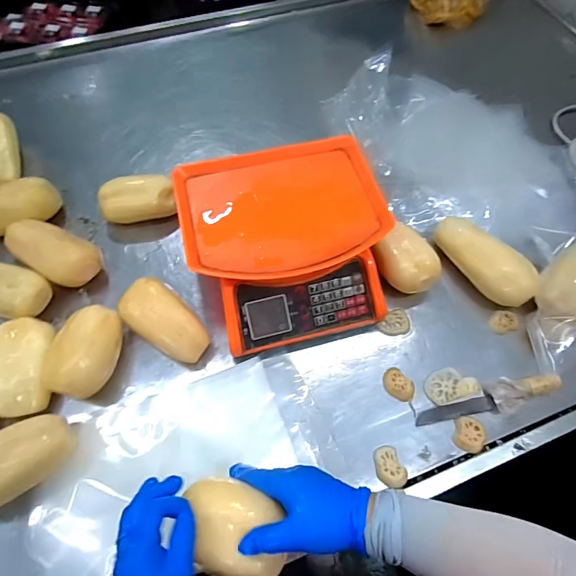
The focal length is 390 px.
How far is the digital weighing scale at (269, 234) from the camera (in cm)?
59.3
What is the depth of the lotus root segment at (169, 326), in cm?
56.2
